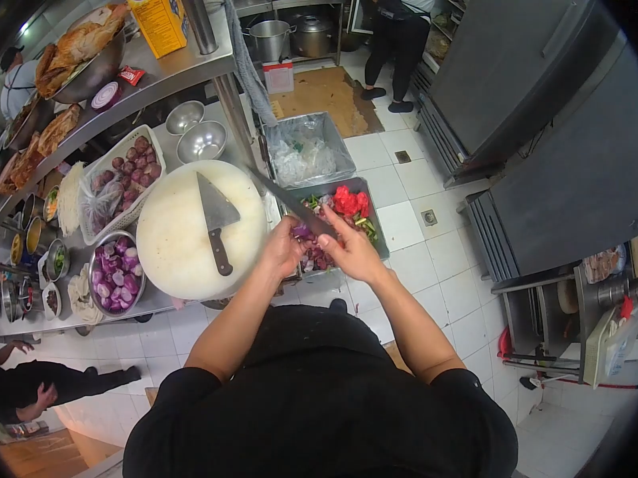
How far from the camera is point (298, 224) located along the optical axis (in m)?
0.468

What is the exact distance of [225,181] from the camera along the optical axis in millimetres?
567

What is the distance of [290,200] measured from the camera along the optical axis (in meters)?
0.418

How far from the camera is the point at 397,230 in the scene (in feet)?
5.138

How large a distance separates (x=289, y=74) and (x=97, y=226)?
1717mm

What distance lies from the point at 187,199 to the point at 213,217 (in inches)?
3.87

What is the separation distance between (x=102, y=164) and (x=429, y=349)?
108.7 centimetres

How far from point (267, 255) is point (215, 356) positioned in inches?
8.07

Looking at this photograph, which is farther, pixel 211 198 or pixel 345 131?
pixel 345 131

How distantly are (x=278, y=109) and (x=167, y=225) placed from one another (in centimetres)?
156.0

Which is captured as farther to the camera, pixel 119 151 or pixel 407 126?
pixel 407 126

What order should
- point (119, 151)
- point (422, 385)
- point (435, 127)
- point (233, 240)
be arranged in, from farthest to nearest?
point (435, 127) → point (119, 151) → point (233, 240) → point (422, 385)

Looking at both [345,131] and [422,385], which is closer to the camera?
[422,385]

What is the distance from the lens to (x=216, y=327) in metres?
0.377

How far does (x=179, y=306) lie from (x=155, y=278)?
0.380 ft

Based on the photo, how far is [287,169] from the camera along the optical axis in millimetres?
1095

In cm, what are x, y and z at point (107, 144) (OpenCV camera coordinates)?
(-162.7, -73.1, 126.0)

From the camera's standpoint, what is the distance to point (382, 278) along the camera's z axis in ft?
1.392

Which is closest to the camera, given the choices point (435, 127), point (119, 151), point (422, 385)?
point (422, 385)

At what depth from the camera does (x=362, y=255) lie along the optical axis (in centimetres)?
42.5

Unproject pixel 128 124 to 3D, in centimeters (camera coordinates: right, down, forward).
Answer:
(-127.8, -77.9, 115.4)

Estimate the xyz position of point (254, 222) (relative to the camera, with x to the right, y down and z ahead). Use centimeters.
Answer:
(-14.8, -3.8, 55.6)

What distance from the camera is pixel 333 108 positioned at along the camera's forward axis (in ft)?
6.021
